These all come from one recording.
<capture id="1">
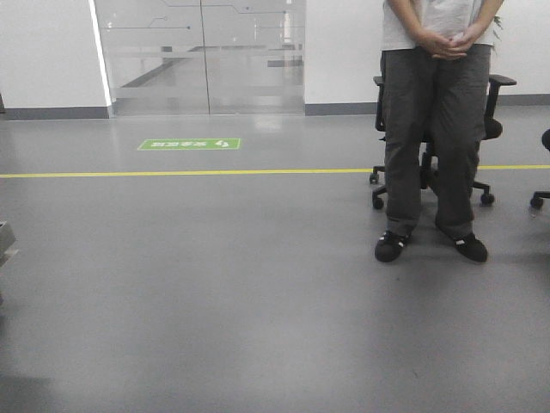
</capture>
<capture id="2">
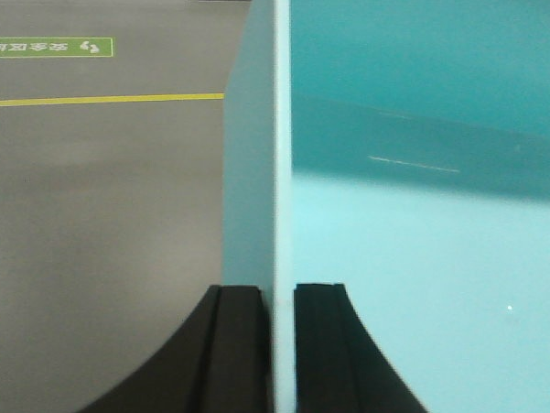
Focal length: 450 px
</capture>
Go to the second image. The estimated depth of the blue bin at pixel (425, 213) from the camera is 24 cm.
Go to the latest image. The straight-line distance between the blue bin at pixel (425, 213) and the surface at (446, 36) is 9 cm.
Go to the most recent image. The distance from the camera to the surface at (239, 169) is 20 cm.
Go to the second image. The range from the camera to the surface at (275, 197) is 13 cm.
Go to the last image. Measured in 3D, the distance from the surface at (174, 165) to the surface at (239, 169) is 165 cm.
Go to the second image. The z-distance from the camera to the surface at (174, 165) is 180 cm.
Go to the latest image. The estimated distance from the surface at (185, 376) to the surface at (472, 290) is 19 cm.
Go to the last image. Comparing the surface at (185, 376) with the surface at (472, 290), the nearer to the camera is the surface at (185, 376).
